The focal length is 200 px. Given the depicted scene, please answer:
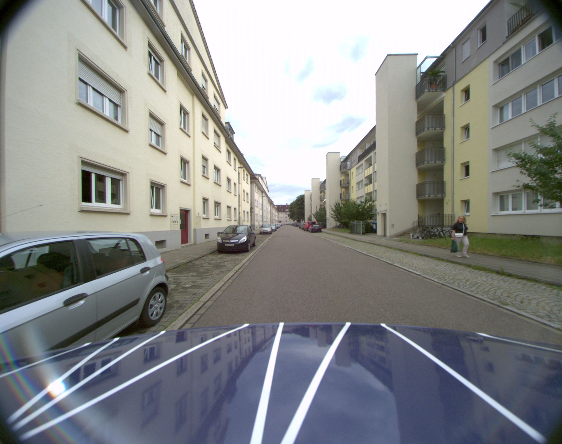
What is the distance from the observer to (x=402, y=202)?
688 inches

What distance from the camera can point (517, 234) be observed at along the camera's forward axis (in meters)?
11.2

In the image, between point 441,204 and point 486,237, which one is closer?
point 486,237

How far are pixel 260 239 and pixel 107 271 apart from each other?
17358 millimetres

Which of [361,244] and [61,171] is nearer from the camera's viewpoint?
[61,171]

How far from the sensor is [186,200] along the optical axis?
1205 centimetres

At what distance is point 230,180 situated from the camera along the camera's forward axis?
22270 mm

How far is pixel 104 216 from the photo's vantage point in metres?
6.39

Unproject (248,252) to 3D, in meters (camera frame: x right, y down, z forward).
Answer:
(-1.80, 1.47, 10.51)

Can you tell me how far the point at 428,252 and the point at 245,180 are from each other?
25755mm

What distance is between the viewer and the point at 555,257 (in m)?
6.53

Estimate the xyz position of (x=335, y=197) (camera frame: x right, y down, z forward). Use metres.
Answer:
(11.26, -5.57, 41.63)

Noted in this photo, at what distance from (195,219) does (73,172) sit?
7.54 meters

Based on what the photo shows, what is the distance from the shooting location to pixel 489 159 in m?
12.8

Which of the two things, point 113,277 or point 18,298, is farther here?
point 113,277

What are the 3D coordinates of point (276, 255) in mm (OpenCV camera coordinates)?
(-284, 1593, 9957)

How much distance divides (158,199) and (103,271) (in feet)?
25.9

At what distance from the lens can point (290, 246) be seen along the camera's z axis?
44.0 ft

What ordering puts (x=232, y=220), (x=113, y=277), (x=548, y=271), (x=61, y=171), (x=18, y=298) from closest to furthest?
(x=18, y=298), (x=113, y=277), (x=61, y=171), (x=548, y=271), (x=232, y=220)

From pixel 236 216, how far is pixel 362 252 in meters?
17.3

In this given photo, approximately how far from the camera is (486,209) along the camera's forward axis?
12.9 m

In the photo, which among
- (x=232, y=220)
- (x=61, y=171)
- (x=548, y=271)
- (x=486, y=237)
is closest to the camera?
(x=61, y=171)

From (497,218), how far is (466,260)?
787 centimetres
